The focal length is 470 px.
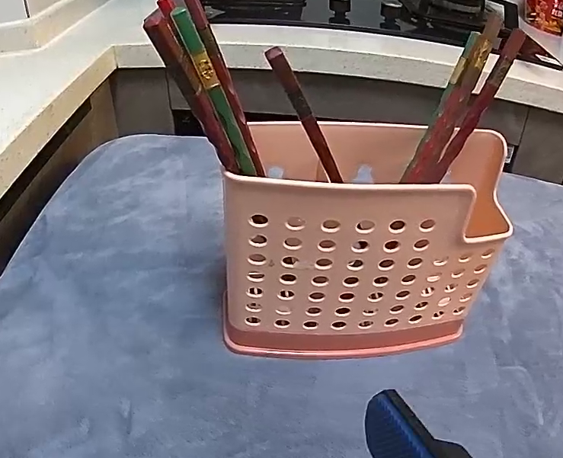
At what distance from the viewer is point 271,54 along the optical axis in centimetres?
18.4

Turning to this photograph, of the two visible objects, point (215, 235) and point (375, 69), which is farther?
point (375, 69)

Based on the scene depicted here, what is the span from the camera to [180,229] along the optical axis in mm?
409

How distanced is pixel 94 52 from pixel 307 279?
531 mm

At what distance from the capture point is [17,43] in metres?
0.636

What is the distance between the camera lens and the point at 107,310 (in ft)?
1.090

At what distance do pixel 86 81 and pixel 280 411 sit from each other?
50.5 centimetres

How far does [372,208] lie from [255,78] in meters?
0.500

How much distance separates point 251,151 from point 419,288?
138mm

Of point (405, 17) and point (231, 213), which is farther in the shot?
point (405, 17)

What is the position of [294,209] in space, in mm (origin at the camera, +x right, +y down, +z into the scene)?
(7, -10, 238)

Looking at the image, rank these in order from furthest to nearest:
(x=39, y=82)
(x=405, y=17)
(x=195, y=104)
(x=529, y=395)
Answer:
(x=405, y=17) > (x=39, y=82) > (x=529, y=395) > (x=195, y=104)

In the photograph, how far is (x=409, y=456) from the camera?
0.091 meters

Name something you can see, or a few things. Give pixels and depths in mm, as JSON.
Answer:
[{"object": "pink perforated utensil holder", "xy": [359, 260], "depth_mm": 264}, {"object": "blue-grey cloth-covered table", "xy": [153, 451], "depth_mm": 252}]

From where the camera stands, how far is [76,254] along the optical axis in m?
0.375

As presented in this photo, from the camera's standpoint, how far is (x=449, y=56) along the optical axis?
0.669 m

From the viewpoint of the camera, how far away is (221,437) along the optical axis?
10.45 inches

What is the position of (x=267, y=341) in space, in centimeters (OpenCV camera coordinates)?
(-0.9, 7.6, 31.2)
